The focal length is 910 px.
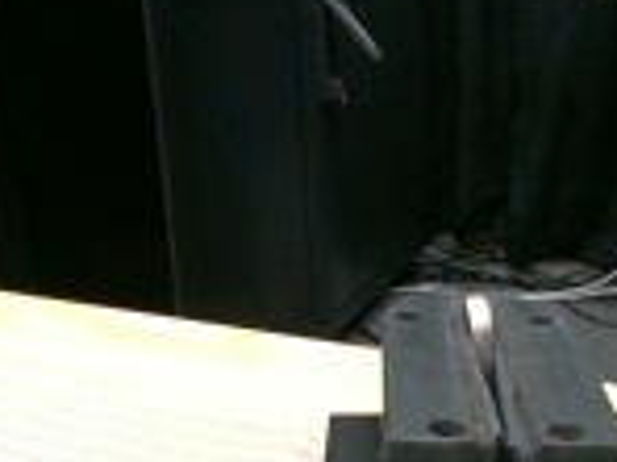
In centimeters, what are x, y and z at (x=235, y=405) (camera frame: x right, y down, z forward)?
(-3.5, 8.6, 44.2)

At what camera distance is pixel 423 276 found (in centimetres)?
205.7

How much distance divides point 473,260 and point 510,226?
0.122m

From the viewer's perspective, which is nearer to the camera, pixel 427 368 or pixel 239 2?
pixel 427 368

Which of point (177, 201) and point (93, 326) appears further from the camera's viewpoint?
point (177, 201)

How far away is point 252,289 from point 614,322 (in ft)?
2.419

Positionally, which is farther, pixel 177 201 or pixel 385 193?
pixel 385 193

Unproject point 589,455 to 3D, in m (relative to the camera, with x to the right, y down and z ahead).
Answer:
(0.024, 0.019, 0.073)

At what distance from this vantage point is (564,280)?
6.499ft

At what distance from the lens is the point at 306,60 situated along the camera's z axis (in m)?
1.504

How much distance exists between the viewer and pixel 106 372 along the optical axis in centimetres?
48.9

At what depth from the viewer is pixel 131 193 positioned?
1571 millimetres

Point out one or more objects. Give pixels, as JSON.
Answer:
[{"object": "spoon", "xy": [477, 314]}]

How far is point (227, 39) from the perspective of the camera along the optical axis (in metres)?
1.531

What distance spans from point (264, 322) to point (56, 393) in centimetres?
122.0

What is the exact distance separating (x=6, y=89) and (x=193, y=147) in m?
0.309

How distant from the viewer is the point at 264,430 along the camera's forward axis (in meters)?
0.420

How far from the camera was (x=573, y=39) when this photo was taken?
1.884 m
